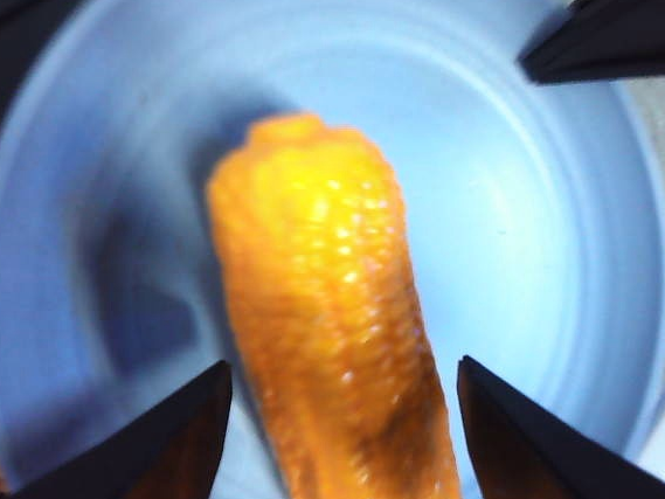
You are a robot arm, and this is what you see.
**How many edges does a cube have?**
Twelve edges

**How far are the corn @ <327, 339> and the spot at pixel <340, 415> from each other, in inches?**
0.7 in.

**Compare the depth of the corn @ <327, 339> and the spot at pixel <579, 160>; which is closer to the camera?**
The corn @ <327, 339>.

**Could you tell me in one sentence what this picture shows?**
A yellow-orange ear of corn lies in a blue dish, with dark gripper parts visible at the edges of the view.

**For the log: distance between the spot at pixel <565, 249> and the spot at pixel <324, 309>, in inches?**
5.4 in.

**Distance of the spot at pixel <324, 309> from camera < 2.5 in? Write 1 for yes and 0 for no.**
0

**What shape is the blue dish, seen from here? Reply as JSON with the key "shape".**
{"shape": "round"}

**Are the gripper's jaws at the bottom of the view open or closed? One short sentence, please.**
The jaws are open.

